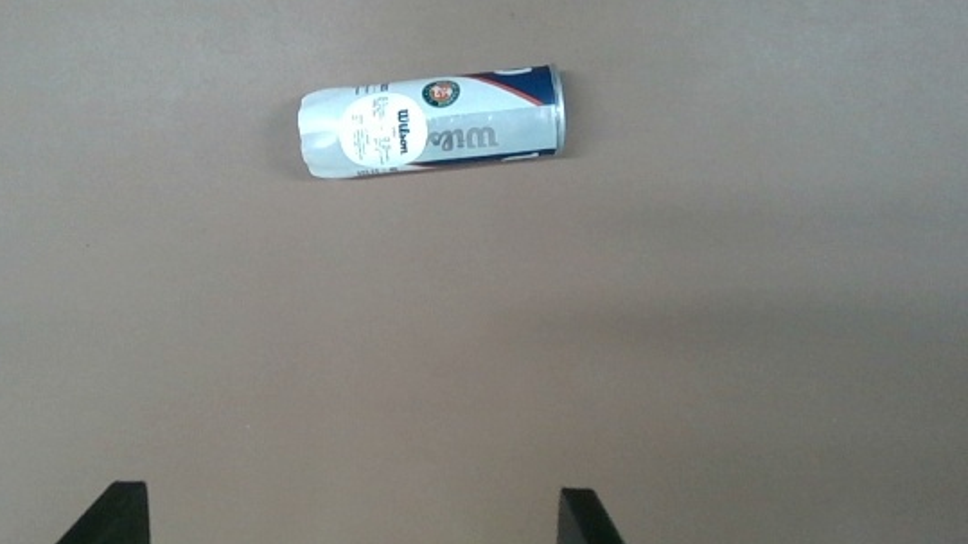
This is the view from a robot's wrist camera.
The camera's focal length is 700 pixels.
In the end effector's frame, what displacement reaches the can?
right: 3.8 centimetres, up: 13.9 centimetres and forward: 39.9 centimetres

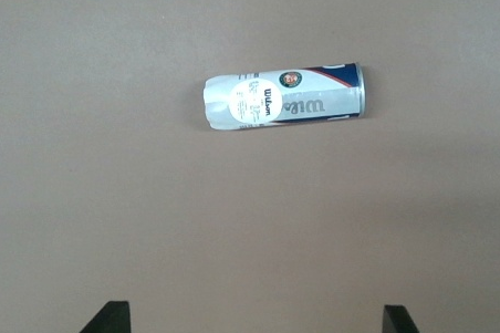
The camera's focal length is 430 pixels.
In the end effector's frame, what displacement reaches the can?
right: 1.3 centimetres, up: 11.9 centimetres and forward: 40.9 centimetres

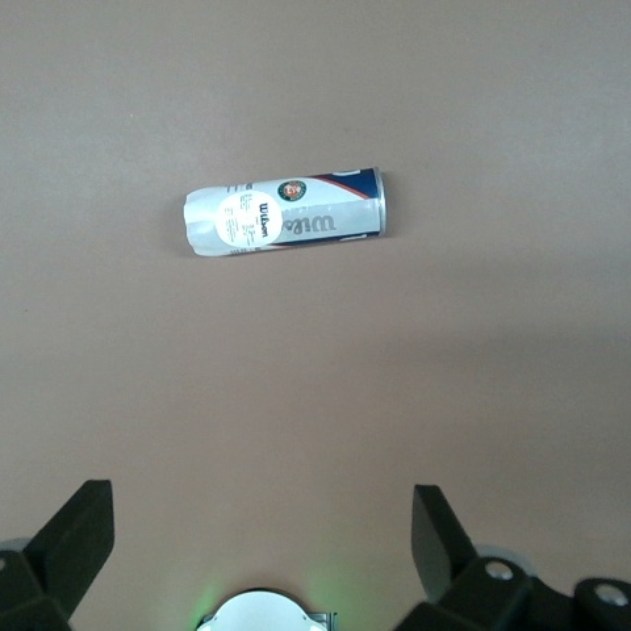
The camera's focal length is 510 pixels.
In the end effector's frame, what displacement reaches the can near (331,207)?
right: 4.7 centimetres, up: 14.8 centimetres and forward: 37.8 centimetres

